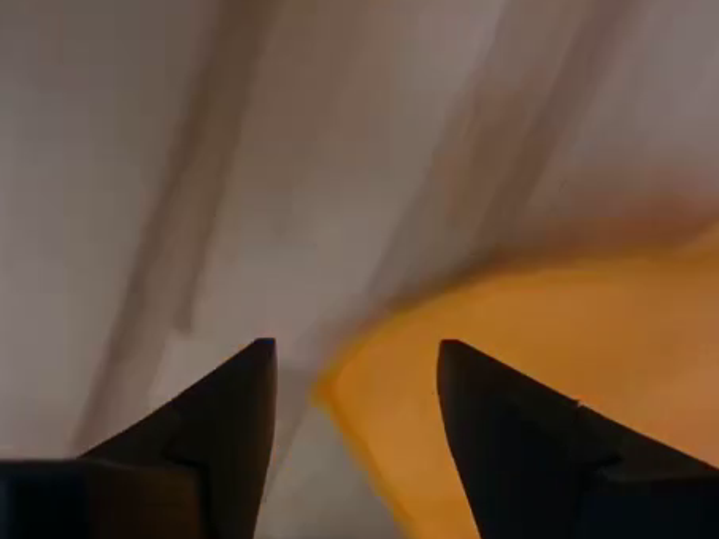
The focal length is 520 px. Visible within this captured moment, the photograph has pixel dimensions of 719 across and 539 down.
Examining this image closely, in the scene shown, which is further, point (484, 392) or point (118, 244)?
point (118, 244)

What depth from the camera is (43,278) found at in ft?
0.40

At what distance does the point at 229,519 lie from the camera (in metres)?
0.07

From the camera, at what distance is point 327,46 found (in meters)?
0.10

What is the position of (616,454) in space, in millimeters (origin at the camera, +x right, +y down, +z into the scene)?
(31, 22, 63)

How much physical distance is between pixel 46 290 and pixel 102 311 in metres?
0.01

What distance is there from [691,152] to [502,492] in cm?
8.2

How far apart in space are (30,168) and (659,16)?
0.13 meters

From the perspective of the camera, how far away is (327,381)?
0.466 ft

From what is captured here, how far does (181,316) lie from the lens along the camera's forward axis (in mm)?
129

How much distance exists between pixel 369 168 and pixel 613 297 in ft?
0.22

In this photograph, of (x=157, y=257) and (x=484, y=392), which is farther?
(x=157, y=257)

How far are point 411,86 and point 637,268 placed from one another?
7.0 centimetres

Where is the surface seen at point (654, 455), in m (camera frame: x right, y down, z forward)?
(0.035, 0.022, 0.063)

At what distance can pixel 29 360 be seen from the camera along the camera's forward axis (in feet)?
0.44

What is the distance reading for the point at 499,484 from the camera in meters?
0.08

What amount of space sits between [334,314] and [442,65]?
0.207ft

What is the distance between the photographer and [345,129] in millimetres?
108

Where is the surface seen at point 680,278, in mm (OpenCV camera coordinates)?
(75, 2, 126)

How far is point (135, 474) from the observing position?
3.8cm
